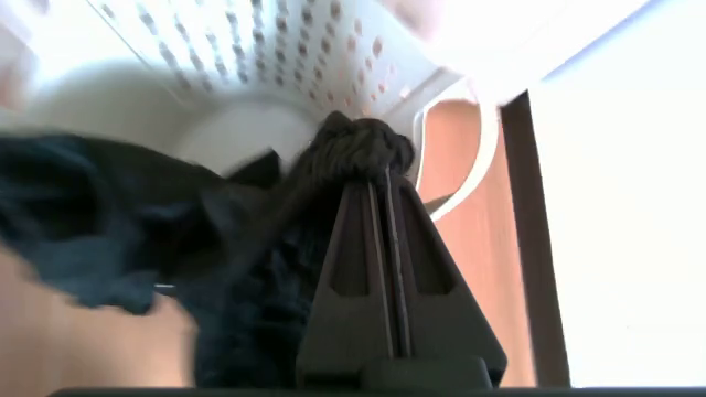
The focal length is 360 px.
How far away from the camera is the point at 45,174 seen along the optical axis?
301 millimetres

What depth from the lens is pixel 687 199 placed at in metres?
0.436

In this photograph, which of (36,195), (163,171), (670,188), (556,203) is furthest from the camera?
(556,203)

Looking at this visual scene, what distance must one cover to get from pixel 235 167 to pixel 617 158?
61.6 centimetres

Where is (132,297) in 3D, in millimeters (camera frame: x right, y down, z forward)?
(-182, 83, 299)

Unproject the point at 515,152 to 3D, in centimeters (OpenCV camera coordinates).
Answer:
(34.4, -9.5, 74.5)

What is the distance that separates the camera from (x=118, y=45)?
1.415 feet

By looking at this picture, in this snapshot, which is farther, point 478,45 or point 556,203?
point 556,203

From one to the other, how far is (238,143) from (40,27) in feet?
1.100

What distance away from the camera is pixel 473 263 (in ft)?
2.339

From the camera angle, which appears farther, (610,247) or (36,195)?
(610,247)

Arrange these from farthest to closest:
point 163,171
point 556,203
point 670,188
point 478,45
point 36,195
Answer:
point 556,203 > point 478,45 > point 670,188 > point 163,171 > point 36,195

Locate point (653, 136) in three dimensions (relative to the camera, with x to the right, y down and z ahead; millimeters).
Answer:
(406, -83, 475)

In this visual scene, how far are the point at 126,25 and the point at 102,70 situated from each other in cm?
6.0

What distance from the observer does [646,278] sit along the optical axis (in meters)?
0.486

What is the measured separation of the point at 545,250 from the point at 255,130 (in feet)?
1.915

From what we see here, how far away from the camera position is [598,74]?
1.826 feet

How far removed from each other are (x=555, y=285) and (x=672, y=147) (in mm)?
297

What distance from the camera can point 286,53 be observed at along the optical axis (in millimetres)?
552

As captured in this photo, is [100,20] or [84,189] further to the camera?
[100,20]

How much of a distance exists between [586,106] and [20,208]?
2.399 feet

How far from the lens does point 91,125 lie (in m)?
0.435

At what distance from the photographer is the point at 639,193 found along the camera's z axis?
0.495 meters
